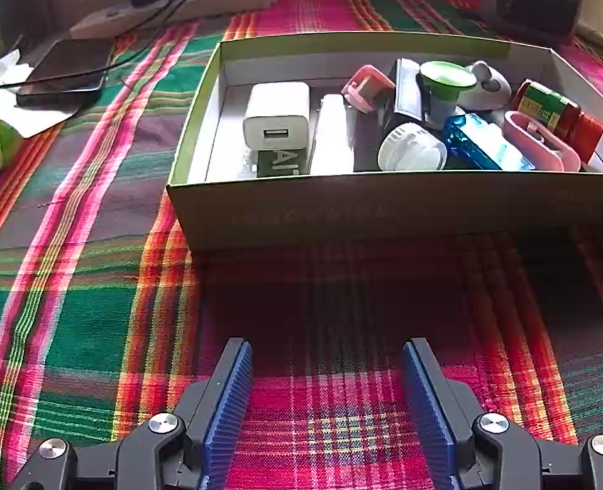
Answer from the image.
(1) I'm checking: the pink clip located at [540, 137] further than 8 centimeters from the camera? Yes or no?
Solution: yes
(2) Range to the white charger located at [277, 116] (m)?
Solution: The white charger located at [277, 116] sits about 0.181 meters away.
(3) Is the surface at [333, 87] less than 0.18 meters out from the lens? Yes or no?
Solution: no
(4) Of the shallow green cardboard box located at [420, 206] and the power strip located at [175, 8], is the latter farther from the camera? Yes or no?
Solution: yes
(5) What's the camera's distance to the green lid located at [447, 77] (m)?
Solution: The camera is 0.186 meters from the green lid located at [447, 77].
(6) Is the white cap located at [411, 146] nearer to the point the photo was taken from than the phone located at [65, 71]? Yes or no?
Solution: yes
